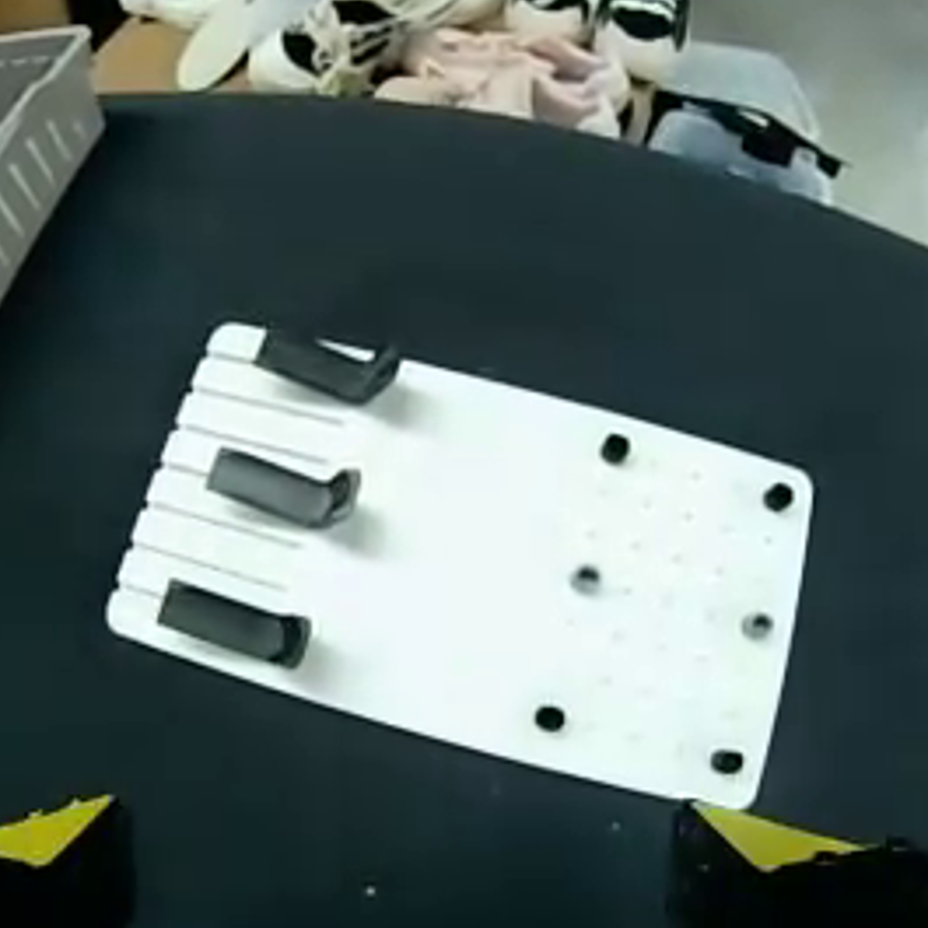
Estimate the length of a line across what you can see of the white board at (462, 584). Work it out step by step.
True size: about 15.7 cm
Opposite edges: (424, 734), (513, 391)
Apparent size = sqrt((513 - 424)^2 + (734 - 391)^2) = 354 px
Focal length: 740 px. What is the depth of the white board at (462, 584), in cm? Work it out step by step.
Depth = focal length * true size / apparent size = 740 * 15.7 / 354 = 32.8 cm
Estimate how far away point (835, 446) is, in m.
0.32
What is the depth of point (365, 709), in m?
0.30
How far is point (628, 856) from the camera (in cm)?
28.6
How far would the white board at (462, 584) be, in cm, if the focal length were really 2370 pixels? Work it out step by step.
Depth = focal length * true size / apparent size = 2370 * 15.7 / 354 = 105.1 cm
